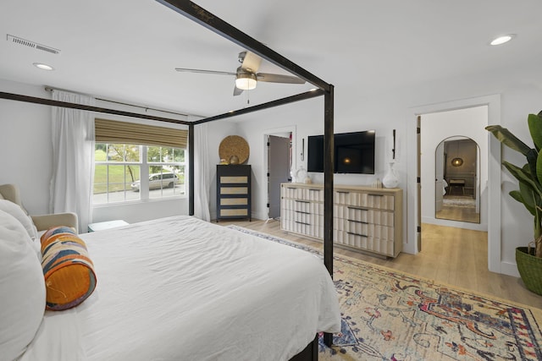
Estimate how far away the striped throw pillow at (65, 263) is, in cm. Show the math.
Endpoints: (64, 226), (72, 308)
Actual size ~ 33.7 cm
Apparent size = sqrt((72 - 64)**2 + (308 - 226)**2) = 82 px
Focal length ~ 230 px
Distance from the camera = focal length * actual size / apparent size = 230 * 33.7 / 82 = 94.5 cm
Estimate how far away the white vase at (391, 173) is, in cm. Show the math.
Endpoints: (389, 162), (395, 187)
Actual size ~ 38.4 cm
Apparent size = sqrt((395 - 389)**2 + (187 - 162)**2) = 26 px
Distance from the camera = focal length * actual size / apparent size = 230 * 38.4 / 26 = 339.7 cm
